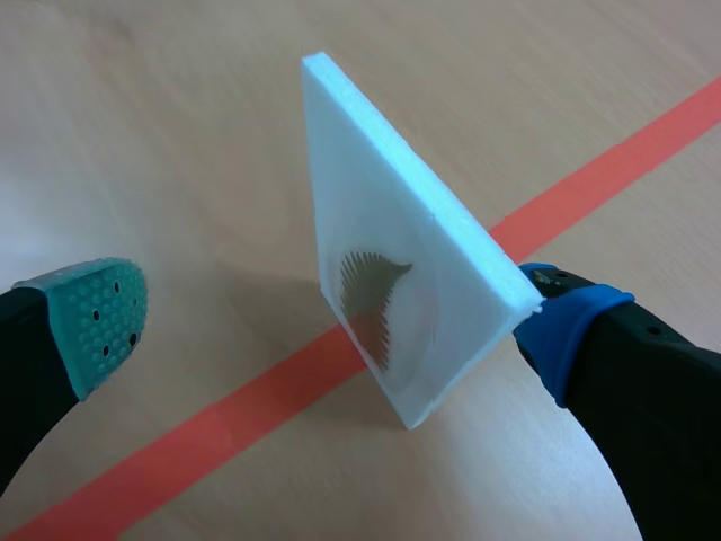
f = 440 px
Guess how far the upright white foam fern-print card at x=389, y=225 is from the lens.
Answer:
about 8.7 cm
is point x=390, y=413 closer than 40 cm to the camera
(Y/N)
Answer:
Y
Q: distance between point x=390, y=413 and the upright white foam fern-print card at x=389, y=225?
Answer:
about 10.2 cm
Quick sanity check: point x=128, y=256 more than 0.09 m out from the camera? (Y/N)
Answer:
Y
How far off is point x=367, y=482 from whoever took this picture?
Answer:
about 15.6 cm
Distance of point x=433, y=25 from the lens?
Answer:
about 26.3 cm
